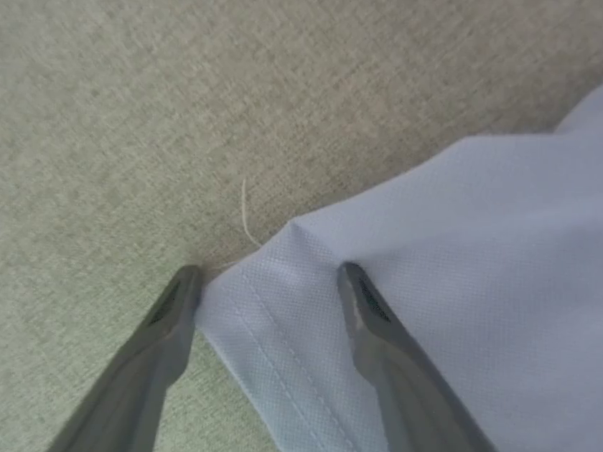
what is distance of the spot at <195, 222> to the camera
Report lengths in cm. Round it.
Roughly 10 cm.

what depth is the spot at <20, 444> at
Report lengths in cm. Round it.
11 cm.

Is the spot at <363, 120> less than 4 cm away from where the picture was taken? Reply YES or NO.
NO

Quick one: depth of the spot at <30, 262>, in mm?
The camera is 103 mm from the spot at <30, 262>.

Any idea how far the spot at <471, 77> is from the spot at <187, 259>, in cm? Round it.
Approximately 9 cm.

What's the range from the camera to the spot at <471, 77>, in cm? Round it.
I'd estimate 9 cm.

